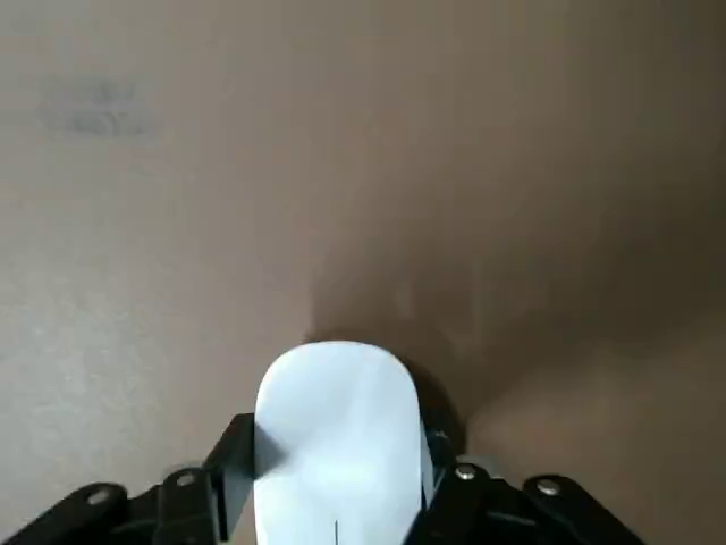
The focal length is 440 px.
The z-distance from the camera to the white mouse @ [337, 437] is one hundred forty-seven millimetres.
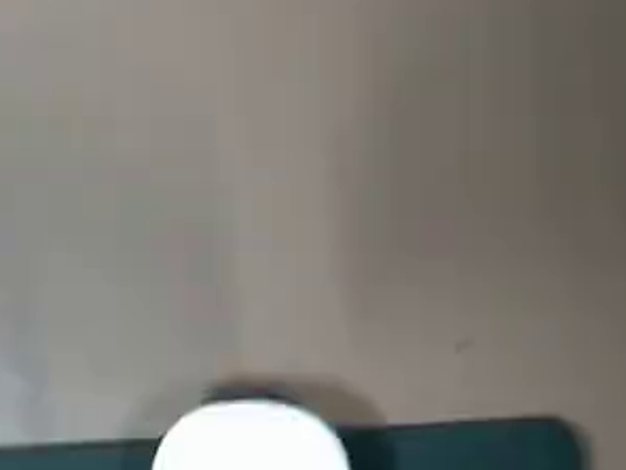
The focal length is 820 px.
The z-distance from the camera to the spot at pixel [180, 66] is two hundred forty-four millimetres.
